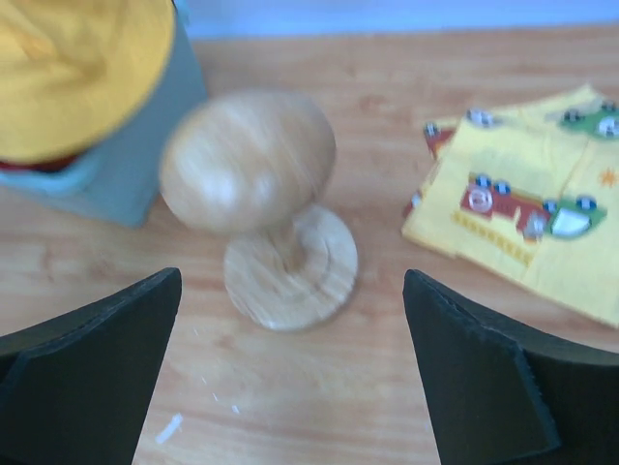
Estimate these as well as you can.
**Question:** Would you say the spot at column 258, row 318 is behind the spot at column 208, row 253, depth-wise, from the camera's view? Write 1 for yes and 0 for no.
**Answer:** 0

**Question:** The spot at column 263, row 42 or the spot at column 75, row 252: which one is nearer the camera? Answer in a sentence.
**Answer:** The spot at column 75, row 252 is closer to the camera.

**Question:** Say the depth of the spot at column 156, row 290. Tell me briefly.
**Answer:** About 13 centimetres.

